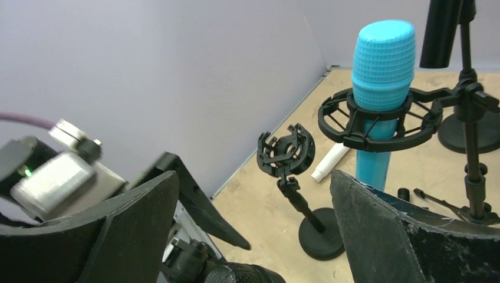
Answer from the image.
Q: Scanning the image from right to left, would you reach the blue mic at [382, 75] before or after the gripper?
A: Before.
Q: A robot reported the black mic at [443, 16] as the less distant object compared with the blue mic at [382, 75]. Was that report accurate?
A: No.
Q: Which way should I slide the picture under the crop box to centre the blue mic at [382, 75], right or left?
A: Left.
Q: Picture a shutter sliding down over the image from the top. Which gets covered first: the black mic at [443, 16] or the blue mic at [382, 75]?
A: The black mic.
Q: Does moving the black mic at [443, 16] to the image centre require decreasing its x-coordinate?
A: Yes.
